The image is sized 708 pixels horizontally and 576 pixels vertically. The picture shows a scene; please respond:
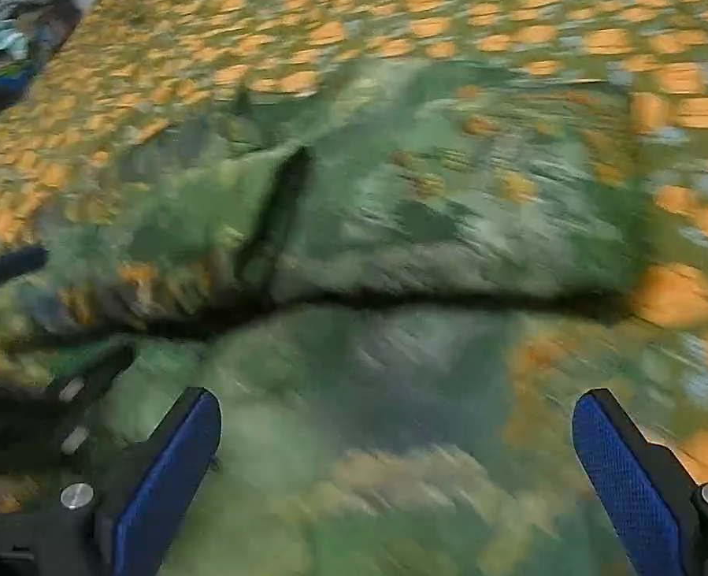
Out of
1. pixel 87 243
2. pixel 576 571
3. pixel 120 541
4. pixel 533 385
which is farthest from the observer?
pixel 87 243

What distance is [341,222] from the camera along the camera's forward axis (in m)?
0.307

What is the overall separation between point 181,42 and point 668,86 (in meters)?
0.827

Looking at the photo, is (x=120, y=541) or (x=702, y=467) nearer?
(x=120, y=541)

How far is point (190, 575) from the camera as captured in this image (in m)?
0.215

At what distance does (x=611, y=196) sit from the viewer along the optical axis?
0.228m

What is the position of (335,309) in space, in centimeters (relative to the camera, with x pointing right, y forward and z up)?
(-1.1, 29.3, -1.3)

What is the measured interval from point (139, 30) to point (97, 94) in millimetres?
384

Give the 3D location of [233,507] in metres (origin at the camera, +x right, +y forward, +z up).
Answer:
(-0.066, 0.237, -0.118)

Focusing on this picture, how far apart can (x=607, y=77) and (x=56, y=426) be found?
1.576ft

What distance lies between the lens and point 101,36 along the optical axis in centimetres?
122.7

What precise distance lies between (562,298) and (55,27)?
98.07 inches

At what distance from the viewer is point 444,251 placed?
0.250m

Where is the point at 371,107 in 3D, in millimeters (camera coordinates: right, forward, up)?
(14, 405, 157)

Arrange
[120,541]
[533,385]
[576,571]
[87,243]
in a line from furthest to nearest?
[87,243], [533,385], [576,571], [120,541]

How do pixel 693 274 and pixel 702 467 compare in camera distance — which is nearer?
pixel 702 467

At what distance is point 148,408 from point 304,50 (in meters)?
0.493

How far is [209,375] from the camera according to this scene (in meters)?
0.299

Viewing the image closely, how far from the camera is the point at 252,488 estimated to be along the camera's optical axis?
0.793 ft

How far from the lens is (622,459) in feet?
0.272

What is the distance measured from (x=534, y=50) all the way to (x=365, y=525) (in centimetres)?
44.9

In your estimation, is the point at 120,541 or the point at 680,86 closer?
the point at 120,541

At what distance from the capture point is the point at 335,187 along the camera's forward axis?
0.334 m
